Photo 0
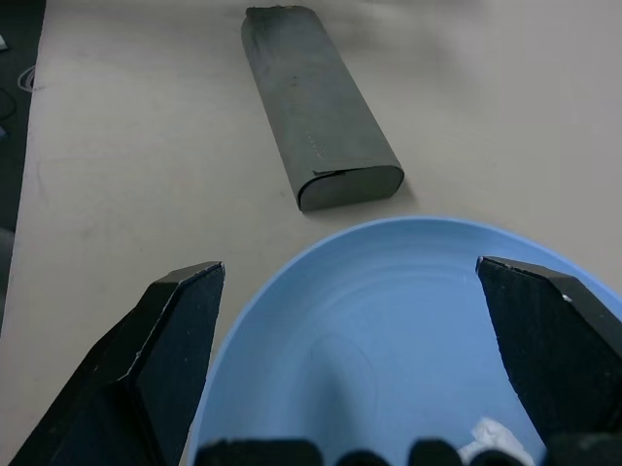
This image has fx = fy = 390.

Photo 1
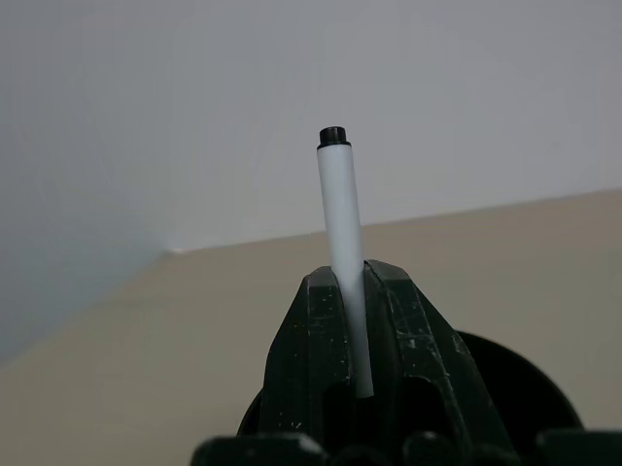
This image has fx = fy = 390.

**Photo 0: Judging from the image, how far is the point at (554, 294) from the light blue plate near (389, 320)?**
3.1 inches

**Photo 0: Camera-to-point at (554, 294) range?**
2.8 inches

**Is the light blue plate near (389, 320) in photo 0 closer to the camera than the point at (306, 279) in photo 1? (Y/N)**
N

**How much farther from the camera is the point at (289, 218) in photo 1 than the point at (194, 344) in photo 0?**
21.5 inches

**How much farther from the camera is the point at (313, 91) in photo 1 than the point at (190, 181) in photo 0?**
14.4 inches

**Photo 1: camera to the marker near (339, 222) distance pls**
3.6 inches

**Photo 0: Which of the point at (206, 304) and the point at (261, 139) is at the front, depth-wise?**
the point at (206, 304)

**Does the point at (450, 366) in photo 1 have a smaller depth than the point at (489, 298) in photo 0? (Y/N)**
Y

